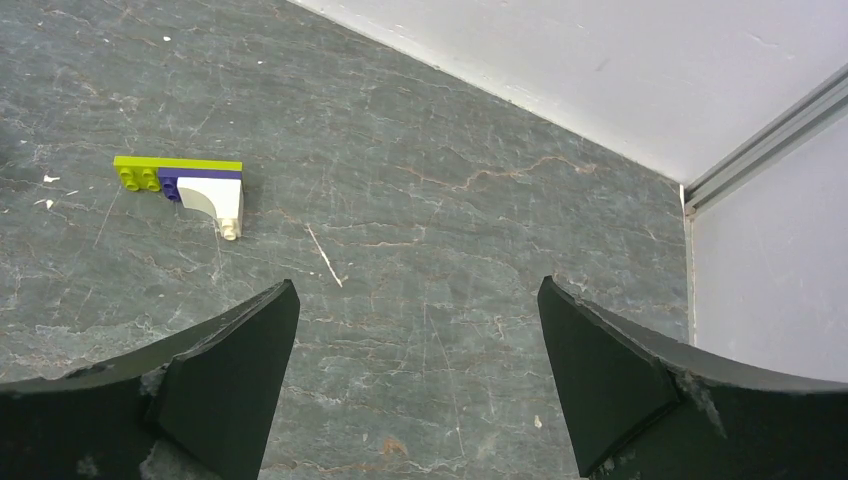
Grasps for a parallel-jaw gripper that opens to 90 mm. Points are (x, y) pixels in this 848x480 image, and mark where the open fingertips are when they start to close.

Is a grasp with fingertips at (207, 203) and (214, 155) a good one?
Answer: No

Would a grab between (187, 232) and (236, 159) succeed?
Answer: Yes

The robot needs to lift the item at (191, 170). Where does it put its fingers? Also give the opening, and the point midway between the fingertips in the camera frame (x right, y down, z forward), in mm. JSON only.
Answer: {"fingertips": [[158, 208], [253, 201]], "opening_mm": 75, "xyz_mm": [-183, -31, 369]}

